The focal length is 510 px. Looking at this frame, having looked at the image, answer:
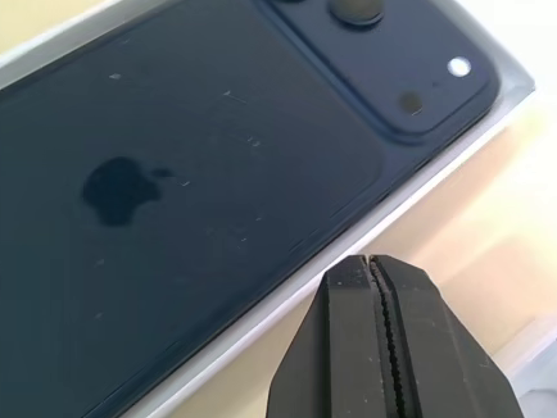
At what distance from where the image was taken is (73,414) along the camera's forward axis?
107 millimetres

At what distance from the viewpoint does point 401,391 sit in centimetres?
6.0

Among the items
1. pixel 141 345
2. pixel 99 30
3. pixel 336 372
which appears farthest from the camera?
pixel 99 30

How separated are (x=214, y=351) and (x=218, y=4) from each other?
9.8 centimetres

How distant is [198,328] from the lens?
115 mm

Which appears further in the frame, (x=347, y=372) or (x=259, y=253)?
(x=259, y=253)

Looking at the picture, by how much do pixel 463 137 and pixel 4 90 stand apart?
0.421 ft

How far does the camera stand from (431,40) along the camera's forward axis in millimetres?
155

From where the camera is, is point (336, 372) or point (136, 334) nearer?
point (336, 372)

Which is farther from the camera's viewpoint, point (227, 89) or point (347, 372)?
point (227, 89)

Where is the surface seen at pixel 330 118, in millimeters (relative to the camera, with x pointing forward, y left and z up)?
(140, -14, 25)

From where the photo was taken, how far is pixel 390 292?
7.8cm

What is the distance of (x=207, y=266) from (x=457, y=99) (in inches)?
3.46

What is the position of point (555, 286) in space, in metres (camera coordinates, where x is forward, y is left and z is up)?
(0.144, -0.083, -0.023)

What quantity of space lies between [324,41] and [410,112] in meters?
0.03

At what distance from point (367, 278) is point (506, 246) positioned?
8.6 cm

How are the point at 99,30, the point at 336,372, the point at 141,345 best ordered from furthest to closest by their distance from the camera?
1. the point at 99,30
2. the point at 141,345
3. the point at 336,372

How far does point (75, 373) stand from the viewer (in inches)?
4.34

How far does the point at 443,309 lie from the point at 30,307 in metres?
0.09

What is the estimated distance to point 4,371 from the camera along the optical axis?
110mm

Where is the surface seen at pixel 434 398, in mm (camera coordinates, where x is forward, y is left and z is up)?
(58, -19, -23)

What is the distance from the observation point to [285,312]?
0.412 ft

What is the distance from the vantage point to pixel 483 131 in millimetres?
156
